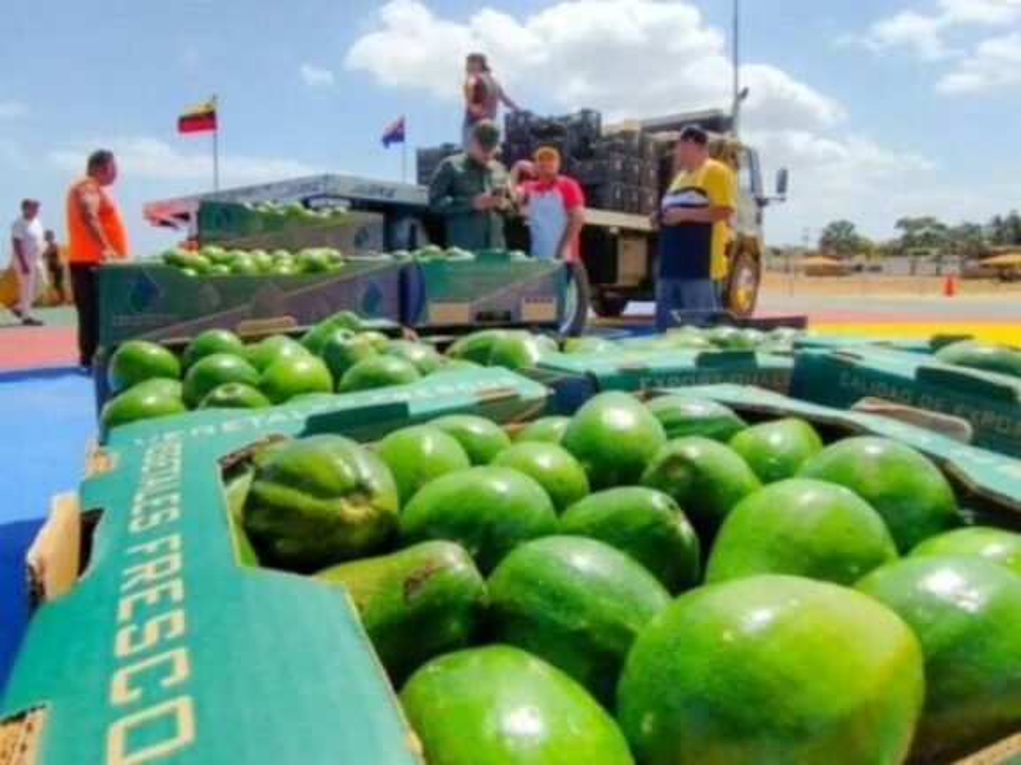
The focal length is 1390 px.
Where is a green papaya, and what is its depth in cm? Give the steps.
Location: (573, 606)
Endpoints: (490, 578), (640, 629)
Apparent size = sqrt((640 - 490)**2 + (629 - 578)**2) = 158 px
Physical size ~ 11.8 cm
Distance = focal length * physical size / apparent size = 1390 * 11.8 / 158 = 103.8 cm
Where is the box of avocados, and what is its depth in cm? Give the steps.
Location: (234, 298)
Endpoints: (100, 305), (397, 287)
Apparent size = sqrt((397 - 100)**2 + (305 - 287)**2) = 298 px
Physical size ~ 44.6 cm
Distance = focal length * physical size / apparent size = 1390 * 44.6 / 298 = 208.0 cm
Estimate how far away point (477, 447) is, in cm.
122.8
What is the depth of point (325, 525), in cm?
108.4
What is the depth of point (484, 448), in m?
1.228
